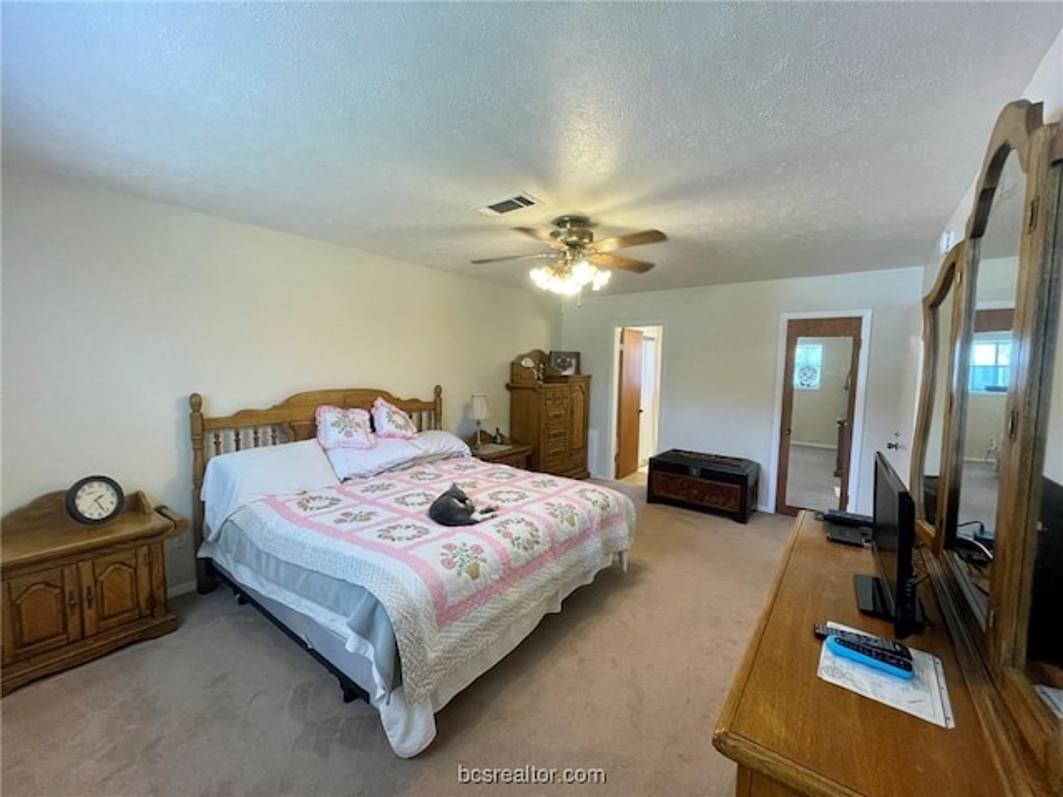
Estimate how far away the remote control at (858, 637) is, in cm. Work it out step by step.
Edge pixels: (814, 628), (909, 649)
Real size across the view ≈ 26.9 cm
Size in the image = √((909 - 814)² + (649 - 628)²) = 97 px
Focal length ≈ 440 px
Depth = focal length × real size / size in the image = 440 × 26.9 / 97 = 122.0 cm
